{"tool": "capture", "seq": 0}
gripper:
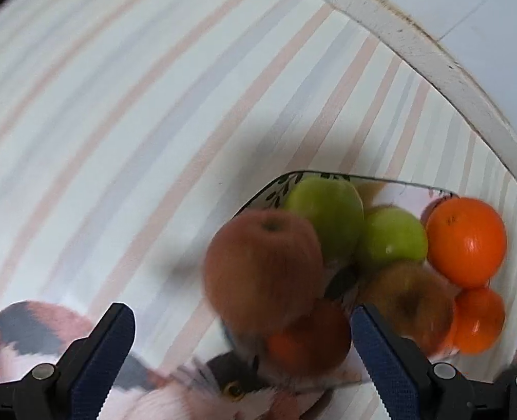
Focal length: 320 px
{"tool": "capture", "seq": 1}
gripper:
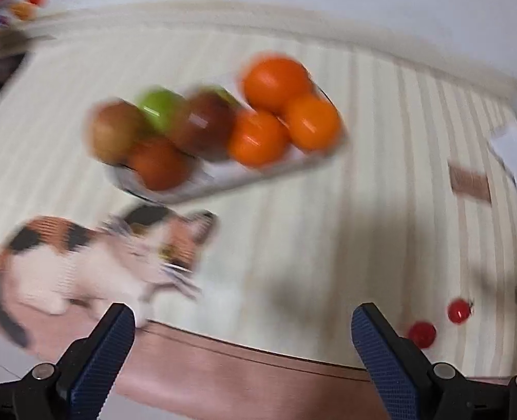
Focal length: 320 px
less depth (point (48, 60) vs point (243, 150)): Point (243, 150).
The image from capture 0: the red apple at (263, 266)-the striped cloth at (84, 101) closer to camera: The red apple.
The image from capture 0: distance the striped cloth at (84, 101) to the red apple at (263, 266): 201 mm.
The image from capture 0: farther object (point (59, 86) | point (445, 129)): Point (445, 129).
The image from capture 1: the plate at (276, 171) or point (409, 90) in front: The plate at (276, 171).
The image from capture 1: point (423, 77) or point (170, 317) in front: Point (170, 317).
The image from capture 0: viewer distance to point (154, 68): 241 mm.
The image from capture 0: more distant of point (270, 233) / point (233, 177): Point (233, 177).
